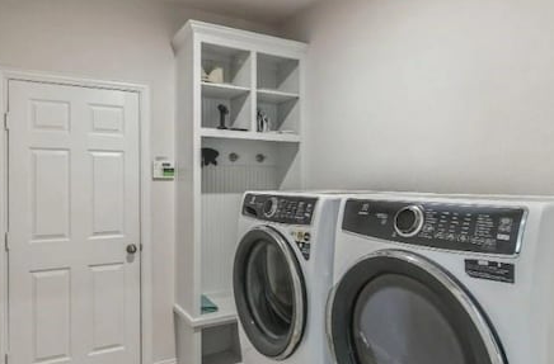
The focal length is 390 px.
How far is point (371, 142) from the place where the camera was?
2.47m

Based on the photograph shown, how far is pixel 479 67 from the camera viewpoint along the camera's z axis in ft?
6.37

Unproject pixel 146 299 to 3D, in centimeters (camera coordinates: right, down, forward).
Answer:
(-92, 83, 264)

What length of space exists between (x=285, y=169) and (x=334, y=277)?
6.12 ft

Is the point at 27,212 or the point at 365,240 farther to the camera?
the point at 27,212

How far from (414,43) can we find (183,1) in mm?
1619

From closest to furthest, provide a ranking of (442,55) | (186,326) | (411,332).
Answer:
1. (411,332)
2. (442,55)
3. (186,326)

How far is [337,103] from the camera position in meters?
2.73

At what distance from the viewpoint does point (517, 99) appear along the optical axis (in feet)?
5.90

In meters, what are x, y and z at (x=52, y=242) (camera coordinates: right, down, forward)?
(-1.43, 0.39, 2.37)

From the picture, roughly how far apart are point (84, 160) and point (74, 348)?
123 centimetres

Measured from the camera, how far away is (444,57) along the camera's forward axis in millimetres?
2090

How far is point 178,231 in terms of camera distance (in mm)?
2757

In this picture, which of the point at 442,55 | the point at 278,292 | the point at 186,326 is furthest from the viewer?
the point at 186,326

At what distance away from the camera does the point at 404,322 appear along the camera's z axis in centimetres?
114

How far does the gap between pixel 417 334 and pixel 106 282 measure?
6.94 ft

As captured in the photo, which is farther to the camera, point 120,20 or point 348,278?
point 120,20

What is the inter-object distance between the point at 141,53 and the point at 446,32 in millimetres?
1891

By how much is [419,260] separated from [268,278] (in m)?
0.87

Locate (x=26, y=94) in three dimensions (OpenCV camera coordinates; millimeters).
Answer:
(-1541, -534, 2344)

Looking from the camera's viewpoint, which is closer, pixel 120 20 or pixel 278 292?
pixel 278 292

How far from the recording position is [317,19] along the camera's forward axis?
2.96m

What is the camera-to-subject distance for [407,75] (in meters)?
2.27
